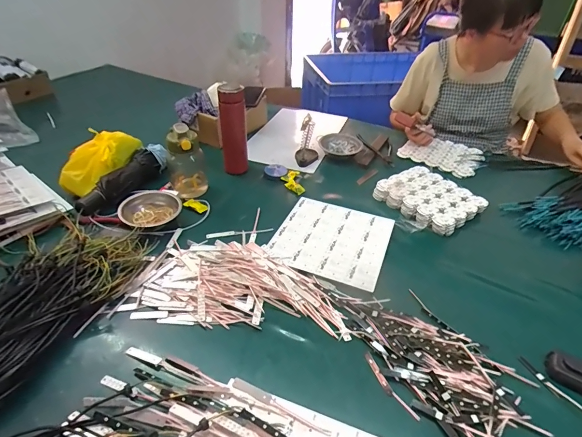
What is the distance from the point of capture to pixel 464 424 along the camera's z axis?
1.468ft

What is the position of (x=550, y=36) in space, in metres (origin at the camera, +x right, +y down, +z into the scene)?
(1.613, -1.129, 2.165)

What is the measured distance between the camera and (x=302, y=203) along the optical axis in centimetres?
83.7

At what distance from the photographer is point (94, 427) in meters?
0.430

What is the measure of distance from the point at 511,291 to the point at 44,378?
0.787 meters

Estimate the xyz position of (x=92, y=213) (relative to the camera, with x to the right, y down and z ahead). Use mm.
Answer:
(-445, -10, 781)

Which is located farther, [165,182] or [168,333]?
[165,182]

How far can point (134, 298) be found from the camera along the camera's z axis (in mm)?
603

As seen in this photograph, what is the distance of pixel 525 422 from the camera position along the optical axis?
452 millimetres

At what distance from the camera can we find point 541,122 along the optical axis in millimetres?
1110

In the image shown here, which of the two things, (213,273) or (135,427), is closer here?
(135,427)

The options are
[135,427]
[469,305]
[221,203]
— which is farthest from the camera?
[221,203]

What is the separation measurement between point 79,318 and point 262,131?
0.779 m

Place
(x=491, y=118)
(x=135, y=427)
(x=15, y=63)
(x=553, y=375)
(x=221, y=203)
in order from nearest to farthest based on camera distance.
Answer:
1. (x=135, y=427)
2. (x=553, y=375)
3. (x=221, y=203)
4. (x=491, y=118)
5. (x=15, y=63)

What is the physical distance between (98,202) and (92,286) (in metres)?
0.286

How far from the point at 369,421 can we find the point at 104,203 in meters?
0.698

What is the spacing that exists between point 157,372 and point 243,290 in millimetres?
186

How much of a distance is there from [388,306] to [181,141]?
541mm

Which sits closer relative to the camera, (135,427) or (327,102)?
(135,427)

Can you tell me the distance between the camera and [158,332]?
558 millimetres

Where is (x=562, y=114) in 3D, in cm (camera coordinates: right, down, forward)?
(85.1, -32.5, 109.2)

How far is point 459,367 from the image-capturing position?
506 millimetres

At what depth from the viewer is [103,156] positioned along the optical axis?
32.61 inches
